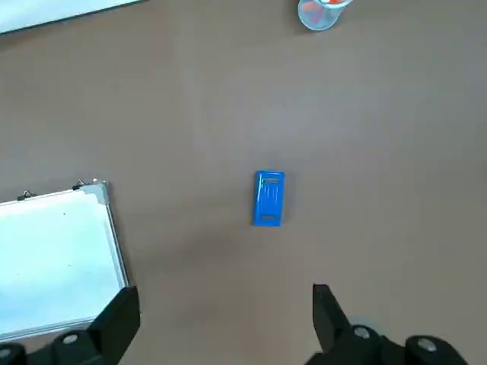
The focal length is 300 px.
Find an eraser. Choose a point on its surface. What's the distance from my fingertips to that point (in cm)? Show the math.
Where the fingertips would meet: at (228, 287), depth ≈ 15.6 cm
Eraser: at (268, 198), depth ≈ 56.8 cm
Ahead = object depth - fingertip depth = 56.8 - 15.6 = 41.2 cm
Right of the fingertips ≈ 5.4 cm
Down from the fingertips ≈ -2.7 cm
Total distance = √(ahead² + right² + down²) = √(41.2² + 5.4² + (-2.7)²) = 41.6 cm
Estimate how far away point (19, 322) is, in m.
0.64
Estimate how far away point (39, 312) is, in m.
0.64
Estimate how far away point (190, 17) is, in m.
0.57
